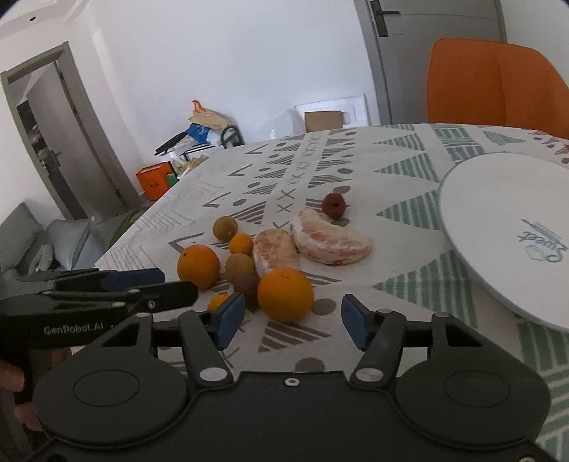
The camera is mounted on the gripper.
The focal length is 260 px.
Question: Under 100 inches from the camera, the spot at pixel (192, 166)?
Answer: Yep

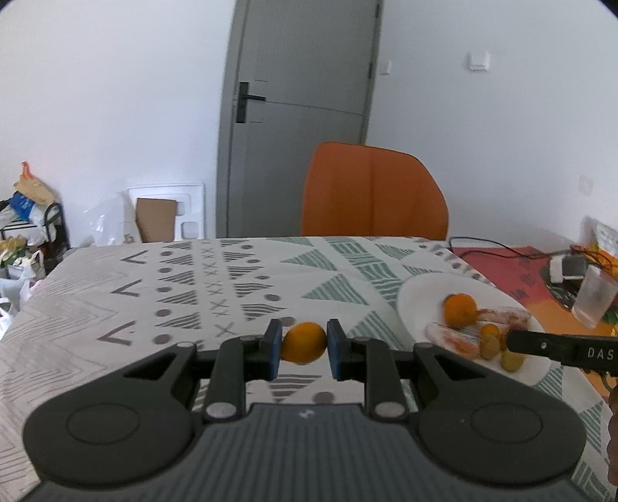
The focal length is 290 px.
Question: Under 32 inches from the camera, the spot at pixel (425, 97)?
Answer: Nope

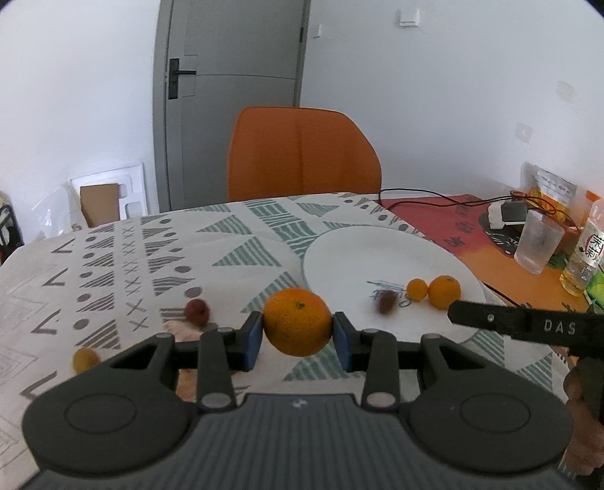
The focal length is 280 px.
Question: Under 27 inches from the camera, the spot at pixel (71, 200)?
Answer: Nope

